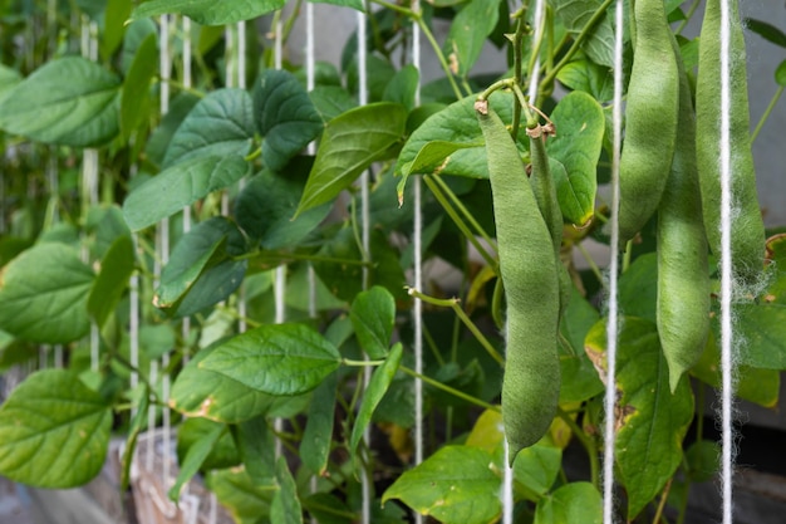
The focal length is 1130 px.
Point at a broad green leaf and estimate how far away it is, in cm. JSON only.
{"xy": [644, 410], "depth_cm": 47.3}
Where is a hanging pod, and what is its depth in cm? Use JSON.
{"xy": [524, 292], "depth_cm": 42.9}
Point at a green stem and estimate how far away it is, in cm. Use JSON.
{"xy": [450, 390], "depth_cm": 55.4}
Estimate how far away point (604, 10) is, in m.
0.478
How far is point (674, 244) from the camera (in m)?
0.437
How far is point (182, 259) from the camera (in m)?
0.623
